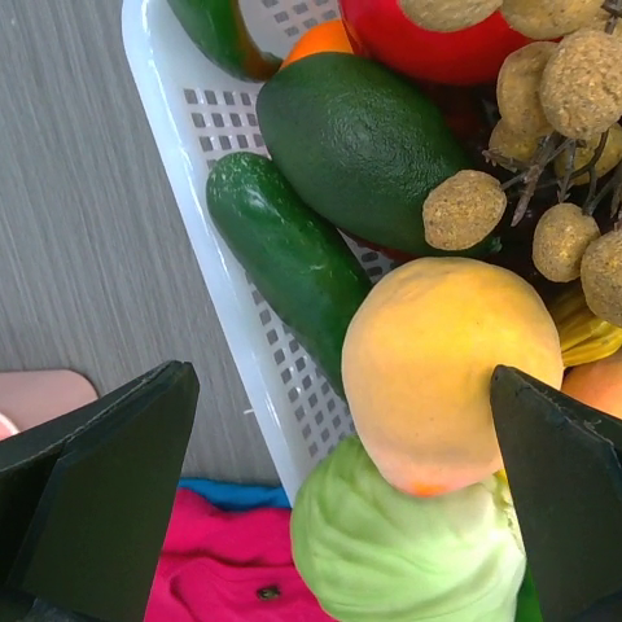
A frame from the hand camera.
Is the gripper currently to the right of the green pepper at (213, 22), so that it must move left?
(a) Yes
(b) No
a

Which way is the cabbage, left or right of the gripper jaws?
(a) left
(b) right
b

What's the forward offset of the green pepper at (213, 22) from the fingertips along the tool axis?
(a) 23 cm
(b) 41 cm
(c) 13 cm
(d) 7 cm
c

